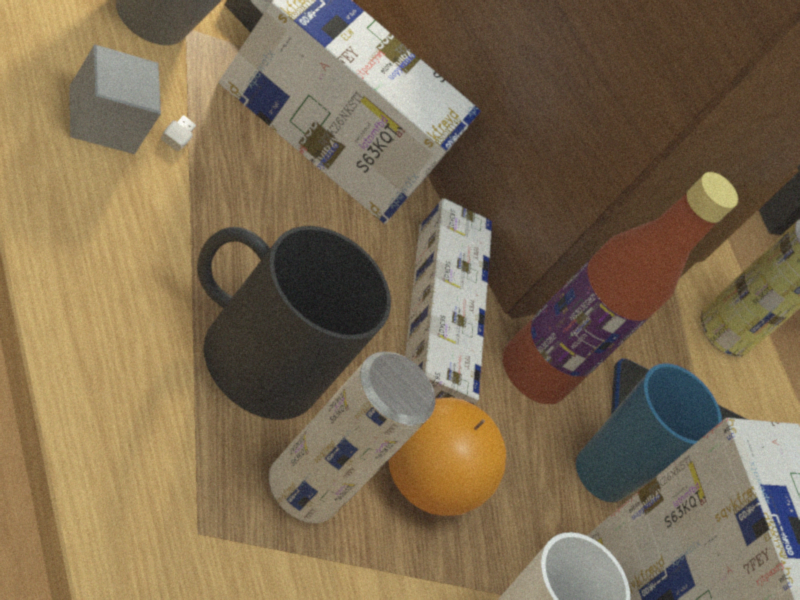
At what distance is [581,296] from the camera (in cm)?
133.8

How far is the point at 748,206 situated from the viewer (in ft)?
4.841

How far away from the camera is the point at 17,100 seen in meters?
1.314

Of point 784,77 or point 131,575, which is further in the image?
point 784,77

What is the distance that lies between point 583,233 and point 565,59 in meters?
0.128

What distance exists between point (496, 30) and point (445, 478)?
370 millimetres

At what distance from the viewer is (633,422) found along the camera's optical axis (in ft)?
4.342

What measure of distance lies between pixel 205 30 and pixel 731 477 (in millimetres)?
564

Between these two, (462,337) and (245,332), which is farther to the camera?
(462,337)

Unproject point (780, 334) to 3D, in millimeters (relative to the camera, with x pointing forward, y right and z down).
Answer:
(3184, 647, 59)

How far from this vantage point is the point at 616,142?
133.7 cm

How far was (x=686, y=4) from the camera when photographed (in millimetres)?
1274

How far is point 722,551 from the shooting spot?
1.159 meters

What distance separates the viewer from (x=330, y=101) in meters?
1.392

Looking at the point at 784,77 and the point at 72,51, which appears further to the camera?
the point at 72,51

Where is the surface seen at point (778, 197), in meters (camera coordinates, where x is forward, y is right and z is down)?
(3.319, 0.671, -0.182)

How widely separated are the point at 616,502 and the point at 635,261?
195mm
